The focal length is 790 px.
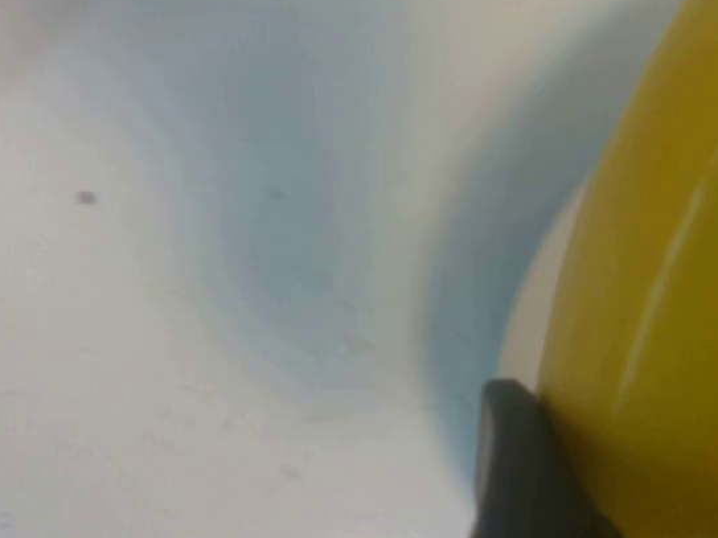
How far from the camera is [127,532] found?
0.704 ft

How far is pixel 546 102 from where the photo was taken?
188 millimetres

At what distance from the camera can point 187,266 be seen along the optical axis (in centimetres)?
19.8

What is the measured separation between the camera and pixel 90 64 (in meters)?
0.188

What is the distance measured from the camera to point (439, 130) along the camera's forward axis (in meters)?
0.189

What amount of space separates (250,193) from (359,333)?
0.044 meters

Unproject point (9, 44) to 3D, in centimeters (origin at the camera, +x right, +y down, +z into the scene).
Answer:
(-8.2, -5.3, 18.7)

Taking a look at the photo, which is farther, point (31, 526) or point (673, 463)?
point (31, 526)

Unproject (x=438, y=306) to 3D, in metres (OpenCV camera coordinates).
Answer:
(0.020, 0.009, 0.198)

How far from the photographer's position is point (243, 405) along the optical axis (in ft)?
0.676

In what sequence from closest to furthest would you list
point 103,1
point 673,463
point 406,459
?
point 673,463 < point 103,1 < point 406,459

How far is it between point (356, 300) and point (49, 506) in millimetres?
101

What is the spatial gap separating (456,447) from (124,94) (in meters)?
0.121

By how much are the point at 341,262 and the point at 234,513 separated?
75mm

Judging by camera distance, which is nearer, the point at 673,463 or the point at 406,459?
the point at 673,463

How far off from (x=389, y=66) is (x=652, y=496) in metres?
0.118

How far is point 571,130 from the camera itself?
0.617 ft

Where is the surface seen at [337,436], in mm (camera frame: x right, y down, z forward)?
(-6, 44, 208)

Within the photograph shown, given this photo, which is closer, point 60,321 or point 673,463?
point 673,463

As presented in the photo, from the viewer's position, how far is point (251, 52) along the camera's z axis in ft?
0.612

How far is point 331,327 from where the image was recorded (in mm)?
201

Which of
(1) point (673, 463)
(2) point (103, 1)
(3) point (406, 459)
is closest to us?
(1) point (673, 463)
